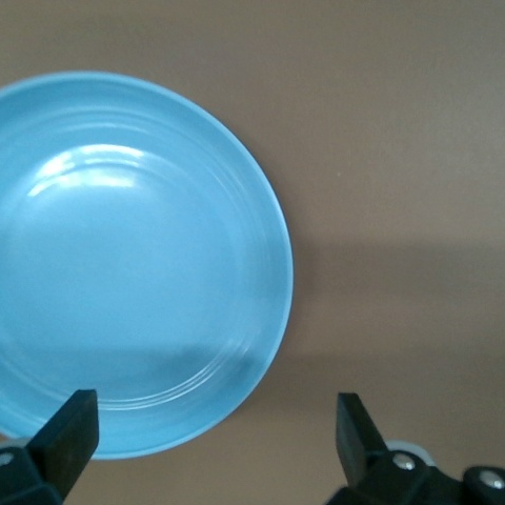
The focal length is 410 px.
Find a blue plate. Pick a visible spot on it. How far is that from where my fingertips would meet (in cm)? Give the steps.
Where the fingertips would meet: at (221, 402), depth ≈ 16.4 cm
Blue plate: at (99, 244), depth ≈ 22.3 cm
Forward = object depth - fingertip depth = 22.3 - 16.4 = 5.9 cm
Right of the fingertips ≈ -7.1 cm
Down from the fingertips ≈ -6.5 cm
Total distance = √(forward² + right² + down²) = √(5.9² + (-7.1)² + (-6.5)²) = 11.3 cm
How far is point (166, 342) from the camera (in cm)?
23.1
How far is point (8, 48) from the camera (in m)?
0.21
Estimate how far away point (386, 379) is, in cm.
24.2
